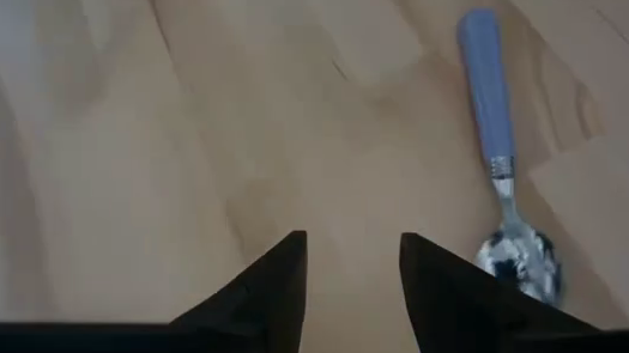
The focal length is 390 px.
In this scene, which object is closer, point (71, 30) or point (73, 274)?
point (73, 274)

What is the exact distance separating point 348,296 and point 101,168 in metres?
0.17

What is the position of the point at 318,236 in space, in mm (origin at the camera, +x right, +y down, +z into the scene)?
(2, 30, 191)

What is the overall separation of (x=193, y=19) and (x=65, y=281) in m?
0.17

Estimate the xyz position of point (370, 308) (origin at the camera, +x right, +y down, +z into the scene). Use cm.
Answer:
(2.6, 6.1, 17.6)

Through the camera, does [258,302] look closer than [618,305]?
Yes

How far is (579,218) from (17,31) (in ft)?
1.23

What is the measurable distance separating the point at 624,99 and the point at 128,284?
0.26 m

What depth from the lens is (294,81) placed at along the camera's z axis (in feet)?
0.72

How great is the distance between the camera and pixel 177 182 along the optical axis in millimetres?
219

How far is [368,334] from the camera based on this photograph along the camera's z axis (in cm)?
17.3

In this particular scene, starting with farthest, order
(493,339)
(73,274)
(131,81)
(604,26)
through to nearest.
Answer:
(131,81)
(73,274)
(604,26)
(493,339)

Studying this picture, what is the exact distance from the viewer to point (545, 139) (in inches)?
7.09

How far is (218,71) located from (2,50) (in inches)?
6.96

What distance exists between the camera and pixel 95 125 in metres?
0.24

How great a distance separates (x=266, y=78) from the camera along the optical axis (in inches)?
8.90

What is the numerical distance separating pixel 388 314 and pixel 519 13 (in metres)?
0.17

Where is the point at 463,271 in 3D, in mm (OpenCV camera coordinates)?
(31, 19, 78)

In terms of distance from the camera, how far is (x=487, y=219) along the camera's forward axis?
0.17 m

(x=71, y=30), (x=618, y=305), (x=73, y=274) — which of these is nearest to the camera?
(x=618, y=305)

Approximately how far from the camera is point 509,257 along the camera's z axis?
0.16m

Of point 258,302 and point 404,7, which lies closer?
point 258,302

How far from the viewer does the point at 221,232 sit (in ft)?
0.67
